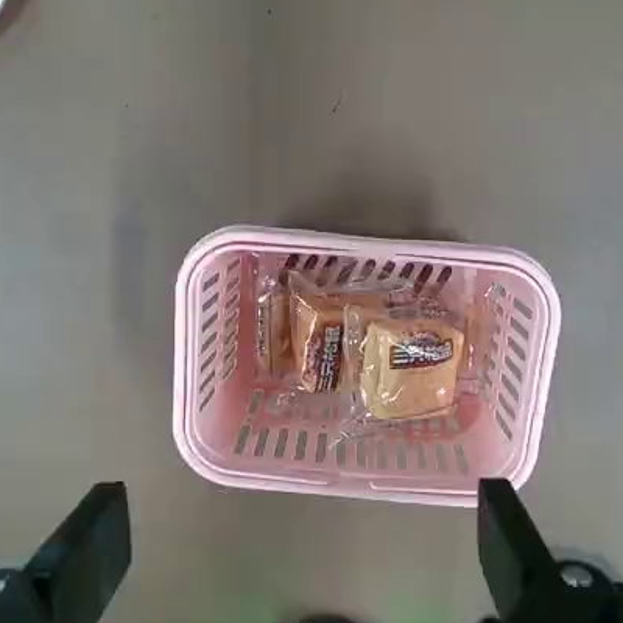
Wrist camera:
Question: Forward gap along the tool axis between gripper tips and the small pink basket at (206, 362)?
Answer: approximately 31.5 centimetres

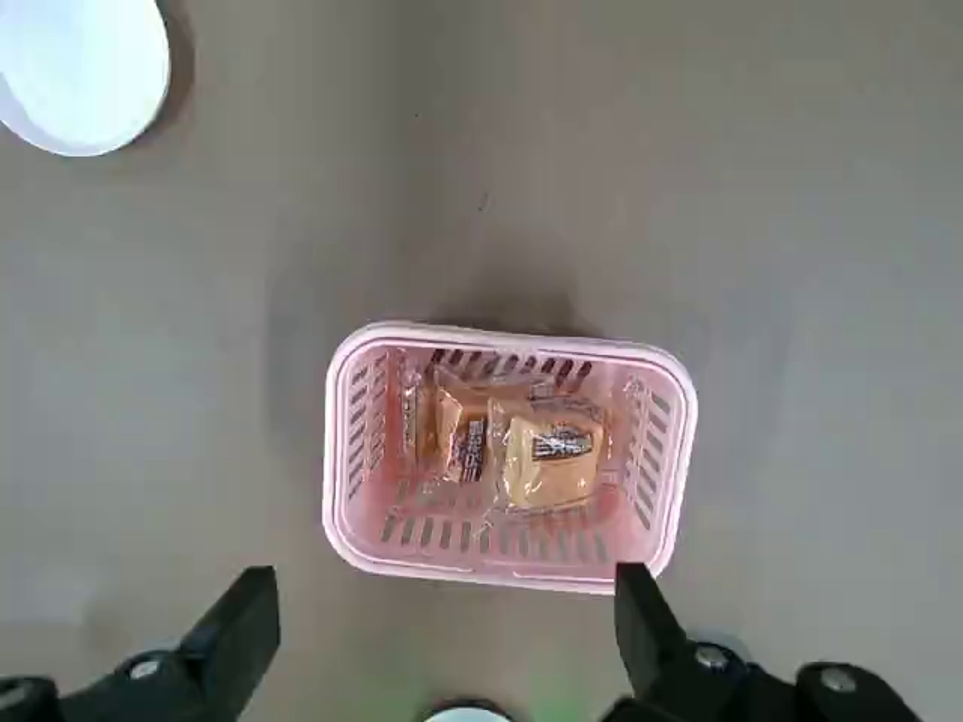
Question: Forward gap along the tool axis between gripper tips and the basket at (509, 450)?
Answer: approximately 31.9 centimetres

